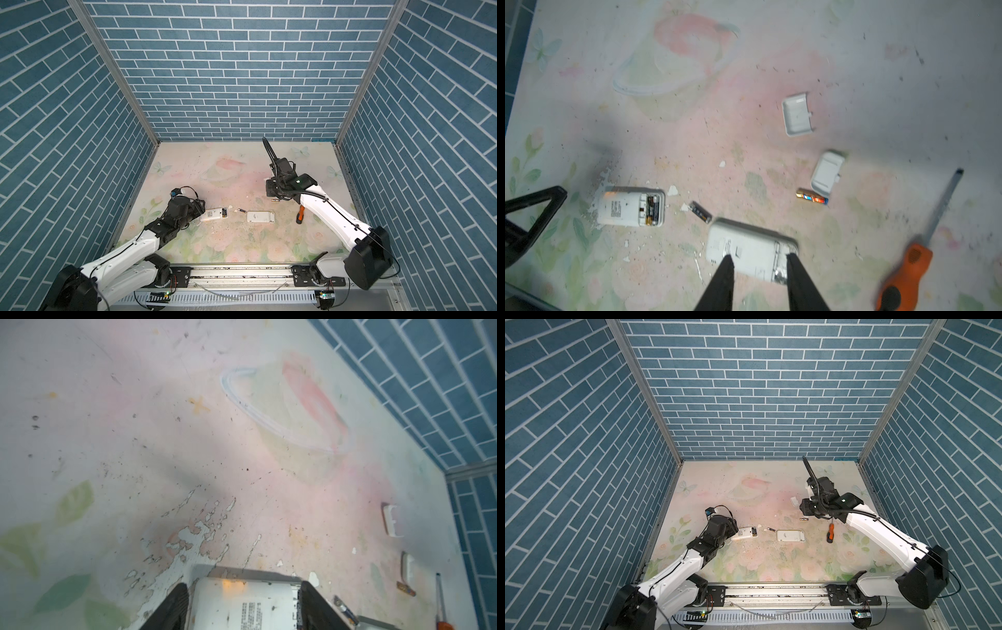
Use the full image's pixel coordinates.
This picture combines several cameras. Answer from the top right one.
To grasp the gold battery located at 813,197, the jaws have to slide right.
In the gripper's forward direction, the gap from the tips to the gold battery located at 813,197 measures 13.5 cm.
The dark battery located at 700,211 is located 20.9 cm from the end effector's fingertips.
